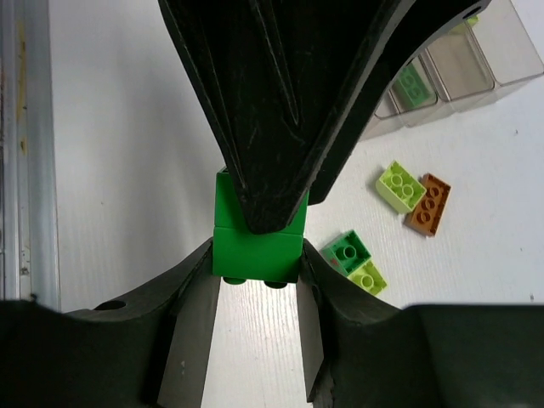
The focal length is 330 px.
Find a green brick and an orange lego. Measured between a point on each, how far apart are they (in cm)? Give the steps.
Green brick: at (399, 189), depth ~ 34.5 cm
Orange lego: at (423, 220), depth ~ 35.2 cm
Gap in the image plane ~ 4.3 cm
Depth gap = 35.2 - 34.5 = 0.7 cm
Straight-line distance = sqrt(gap in the image plane**2 + depth gap**2) = sqrt(4.3**2 + 0.7**2) = 4.4 cm
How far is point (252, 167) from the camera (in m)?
0.101
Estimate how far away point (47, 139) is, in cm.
29.6
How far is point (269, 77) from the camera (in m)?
0.091
